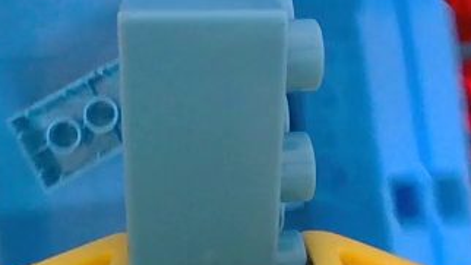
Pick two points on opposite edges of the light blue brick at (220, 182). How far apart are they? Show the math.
True span ≈ 2.5 cm
Edge pixels: (127, 184), (315, 180)
Span in the image = √((315 − 127)² + (184 − 180)²) = 188 px
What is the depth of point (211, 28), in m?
0.07
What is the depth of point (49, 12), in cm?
24.6
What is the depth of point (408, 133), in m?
0.14
